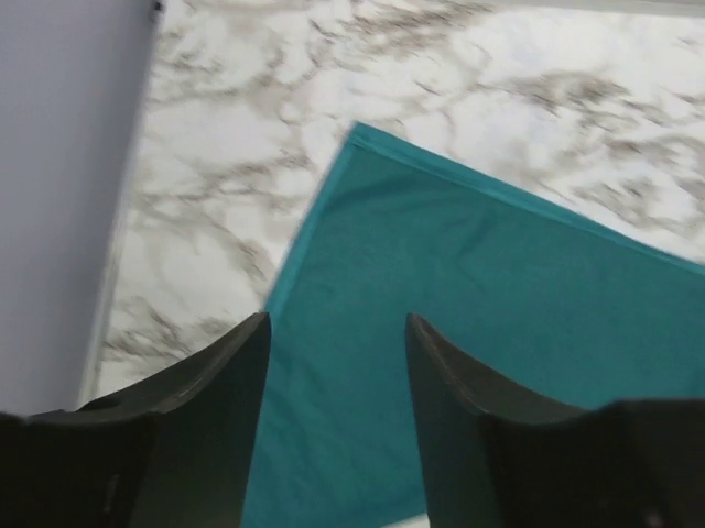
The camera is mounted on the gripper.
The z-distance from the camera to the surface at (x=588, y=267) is 0.356 m.
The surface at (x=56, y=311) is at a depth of 0.376 m.
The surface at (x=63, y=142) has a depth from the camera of 0.362 m.
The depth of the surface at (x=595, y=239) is 0.357 m.
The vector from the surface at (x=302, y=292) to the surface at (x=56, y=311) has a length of 0.217 m.
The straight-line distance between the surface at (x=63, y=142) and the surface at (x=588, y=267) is 0.455 m.
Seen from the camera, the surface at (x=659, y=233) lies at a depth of 0.353 m.
